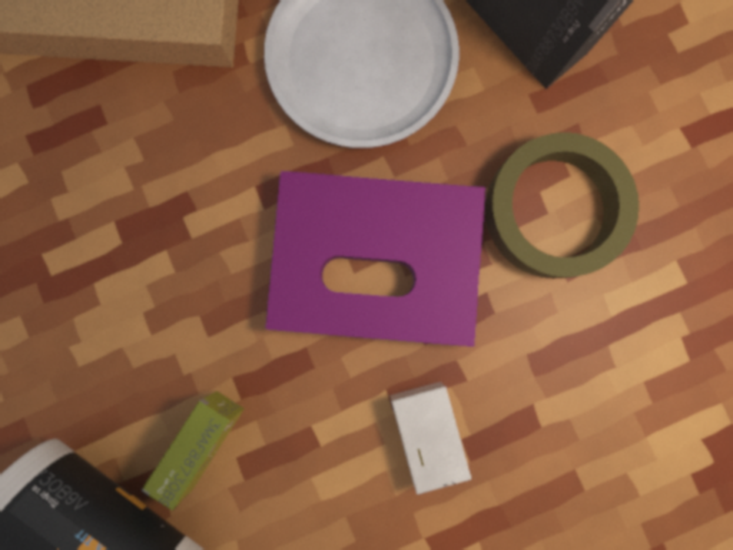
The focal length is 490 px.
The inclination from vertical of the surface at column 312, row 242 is 90 deg.
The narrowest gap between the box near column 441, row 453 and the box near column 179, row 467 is 11 cm.
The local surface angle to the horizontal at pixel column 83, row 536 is 35 deg.
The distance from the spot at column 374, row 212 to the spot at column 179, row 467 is 21 cm.
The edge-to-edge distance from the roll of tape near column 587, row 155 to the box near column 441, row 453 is 10 cm.
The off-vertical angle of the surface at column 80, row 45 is 0 deg.
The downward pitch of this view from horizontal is 86 deg.
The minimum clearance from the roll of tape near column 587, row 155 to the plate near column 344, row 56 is 6 cm.
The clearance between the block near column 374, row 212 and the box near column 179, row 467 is 6 cm.
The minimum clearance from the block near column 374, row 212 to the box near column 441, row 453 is 3 cm.
